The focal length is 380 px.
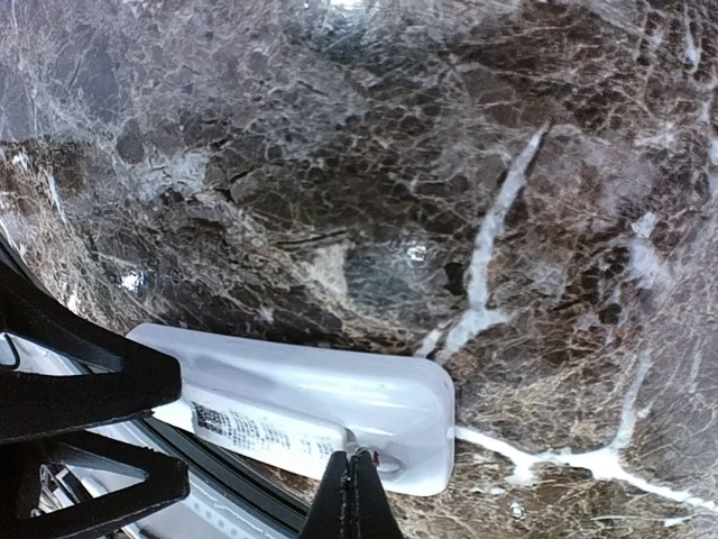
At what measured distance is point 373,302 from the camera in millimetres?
101

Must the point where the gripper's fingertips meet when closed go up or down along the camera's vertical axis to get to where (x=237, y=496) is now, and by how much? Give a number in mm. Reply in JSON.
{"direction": "down", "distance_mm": 82}

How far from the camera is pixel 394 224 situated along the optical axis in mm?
90

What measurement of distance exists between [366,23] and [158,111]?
0.07 metres

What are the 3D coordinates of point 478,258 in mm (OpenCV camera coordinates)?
(30, -3, 85)

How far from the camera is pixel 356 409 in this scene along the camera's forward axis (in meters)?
0.10

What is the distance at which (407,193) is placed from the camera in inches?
3.38

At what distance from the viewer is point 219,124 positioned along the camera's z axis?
0.10 meters

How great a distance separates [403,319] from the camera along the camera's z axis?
0.10 meters

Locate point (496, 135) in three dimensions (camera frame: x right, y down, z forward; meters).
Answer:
(0.031, -0.028, 0.073)

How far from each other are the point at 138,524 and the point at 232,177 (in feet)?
1.75

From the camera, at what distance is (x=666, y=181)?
6.0 centimetres

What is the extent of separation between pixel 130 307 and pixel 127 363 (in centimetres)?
8.1

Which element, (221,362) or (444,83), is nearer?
(444,83)

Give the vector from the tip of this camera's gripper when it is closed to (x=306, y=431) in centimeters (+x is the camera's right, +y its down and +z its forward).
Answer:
(-1.2, -0.8, 0.4)

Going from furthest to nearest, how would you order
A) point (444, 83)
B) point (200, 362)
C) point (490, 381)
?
1. point (200, 362)
2. point (490, 381)
3. point (444, 83)

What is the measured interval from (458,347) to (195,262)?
8.8 cm

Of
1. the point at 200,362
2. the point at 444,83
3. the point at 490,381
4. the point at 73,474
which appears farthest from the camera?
the point at 73,474

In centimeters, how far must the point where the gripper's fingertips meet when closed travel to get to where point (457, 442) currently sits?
3.8

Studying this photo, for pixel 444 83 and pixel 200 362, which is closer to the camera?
pixel 444 83

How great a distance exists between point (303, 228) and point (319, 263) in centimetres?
1.0

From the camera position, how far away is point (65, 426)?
64 millimetres

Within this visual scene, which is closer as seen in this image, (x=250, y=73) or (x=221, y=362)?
(x=250, y=73)

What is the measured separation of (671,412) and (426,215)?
3.58 inches

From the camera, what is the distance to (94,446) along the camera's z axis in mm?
105

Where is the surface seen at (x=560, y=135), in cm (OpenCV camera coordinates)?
(4.3, -2.8, 6.7)

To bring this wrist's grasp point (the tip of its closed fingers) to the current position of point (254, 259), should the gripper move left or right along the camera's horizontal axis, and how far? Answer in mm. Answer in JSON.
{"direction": "left", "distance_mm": 28}
